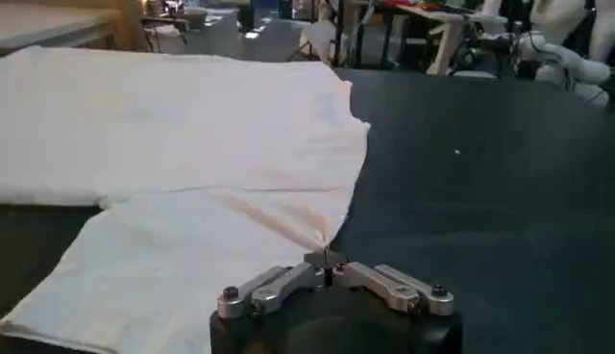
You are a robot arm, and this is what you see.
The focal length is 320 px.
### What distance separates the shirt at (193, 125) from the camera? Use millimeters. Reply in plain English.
Looking through the camera, the shirt at (193, 125) is about 389 mm away.

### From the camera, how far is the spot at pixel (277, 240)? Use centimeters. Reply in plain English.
The estimated depth of the spot at pixel (277, 240) from the camera is 24.1 cm.

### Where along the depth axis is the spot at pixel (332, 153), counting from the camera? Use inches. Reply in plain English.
In this image, the depth of the spot at pixel (332, 153) is roughly 14.0 in.

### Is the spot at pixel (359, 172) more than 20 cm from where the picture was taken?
Yes.

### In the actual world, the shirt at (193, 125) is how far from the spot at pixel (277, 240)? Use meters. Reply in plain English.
Going straight from the shirt at (193, 125) to the spot at pixel (277, 240) covers 0.222 m.

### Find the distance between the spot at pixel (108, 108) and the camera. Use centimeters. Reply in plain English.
Looking through the camera, the spot at pixel (108, 108) is about 42.1 cm away.

